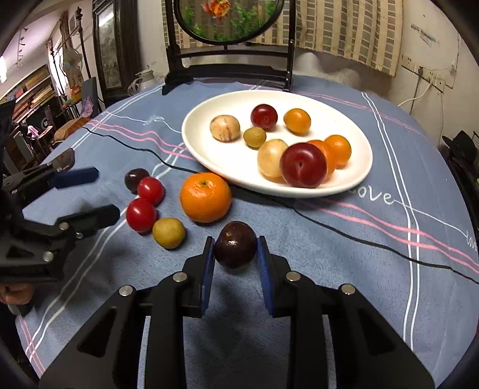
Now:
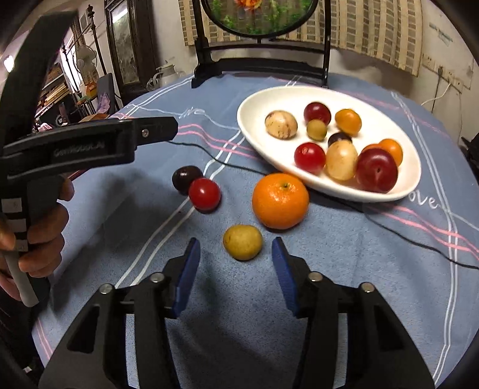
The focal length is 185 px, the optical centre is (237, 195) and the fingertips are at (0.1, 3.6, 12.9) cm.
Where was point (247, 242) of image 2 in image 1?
[167, 232]
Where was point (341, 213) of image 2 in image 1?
[267, 208]
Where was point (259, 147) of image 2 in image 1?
[192, 150]
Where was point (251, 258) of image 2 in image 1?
[175, 247]
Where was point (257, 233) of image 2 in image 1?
[178, 226]
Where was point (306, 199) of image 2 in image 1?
[225, 195]
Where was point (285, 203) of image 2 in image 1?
[200, 198]
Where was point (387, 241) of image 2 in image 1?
[320, 237]
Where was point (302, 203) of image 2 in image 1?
[219, 198]
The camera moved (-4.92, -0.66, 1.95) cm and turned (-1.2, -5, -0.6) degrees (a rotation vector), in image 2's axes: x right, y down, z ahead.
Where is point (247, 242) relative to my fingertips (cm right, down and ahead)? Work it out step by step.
In image 1: (167, 232)
Lens distortion: too large to triangulate
Depth ≈ 12.1 cm
Right of the camera = (x - centre x) * depth / focal length = (247 - 237) * 12.1 / 185 = 0.7 cm
Down from the camera = (y - centre y) * depth / focal length = (242 - 195) * 12.1 / 185 = 3.1 cm
From the fingertips = (right, down, depth) - fingertips = (0.7, 3.1, 12.1) - (0.1, 3.6, 12.9) = (0.6, -0.5, -0.8) cm
Would closing now pinch that exact spot? yes
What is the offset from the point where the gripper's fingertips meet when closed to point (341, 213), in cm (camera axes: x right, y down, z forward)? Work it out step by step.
In image 1: (267, 208)
Lens distortion: too large to triangulate
Depth ≈ 14.2 cm
Right of the camera ≈ 9.1 cm
Down from the camera ≈ 1.6 cm
From the fingertips = (right, down, depth) - fingertips = (9.1, 1.6, 14.2) - (0.1, 3.6, 12.9) = (9.0, -2.0, 1.3) cm
Would closing now pinch that exact spot? no
